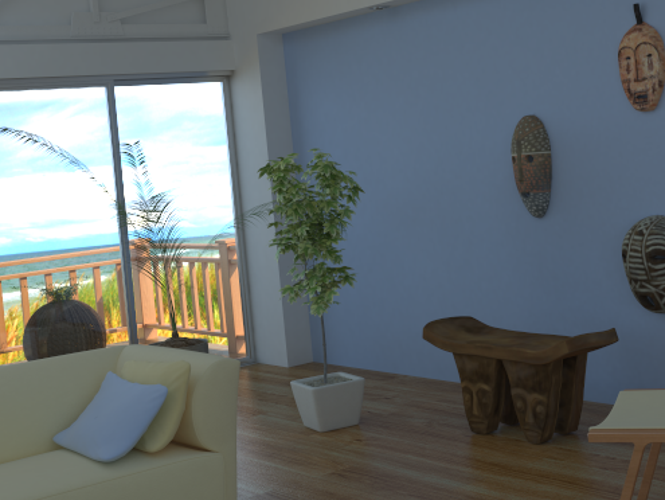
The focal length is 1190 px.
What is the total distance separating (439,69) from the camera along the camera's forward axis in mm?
6657

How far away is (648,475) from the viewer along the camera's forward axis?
429 cm

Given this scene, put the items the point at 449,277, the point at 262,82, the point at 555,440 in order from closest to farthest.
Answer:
1. the point at 555,440
2. the point at 449,277
3. the point at 262,82

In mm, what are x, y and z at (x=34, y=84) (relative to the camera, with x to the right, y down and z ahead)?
(-1805, -1011, 7311)

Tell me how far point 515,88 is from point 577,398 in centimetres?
173

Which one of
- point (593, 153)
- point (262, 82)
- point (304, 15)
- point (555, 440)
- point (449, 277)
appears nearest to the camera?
point (555, 440)

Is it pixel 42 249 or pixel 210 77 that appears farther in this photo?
pixel 210 77

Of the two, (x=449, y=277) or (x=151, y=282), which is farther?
(x=151, y=282)

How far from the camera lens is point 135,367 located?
4742mm

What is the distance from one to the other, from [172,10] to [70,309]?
6.76 feet

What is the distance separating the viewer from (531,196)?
20.0 ft

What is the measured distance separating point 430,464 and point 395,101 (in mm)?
2548

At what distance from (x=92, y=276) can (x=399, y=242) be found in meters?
1.95

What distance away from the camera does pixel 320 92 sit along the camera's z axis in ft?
25.1

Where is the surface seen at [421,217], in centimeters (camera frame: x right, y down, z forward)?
(52, -19, 696)

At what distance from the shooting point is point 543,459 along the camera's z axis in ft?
16.7

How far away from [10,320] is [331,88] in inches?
94.2

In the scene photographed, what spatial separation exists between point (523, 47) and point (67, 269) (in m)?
3.17

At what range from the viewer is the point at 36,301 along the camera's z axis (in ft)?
24.2

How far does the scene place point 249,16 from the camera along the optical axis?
309 inches

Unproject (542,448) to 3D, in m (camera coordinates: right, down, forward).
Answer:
(0.92, 0.87, 5.27)

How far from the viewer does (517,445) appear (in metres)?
5.36
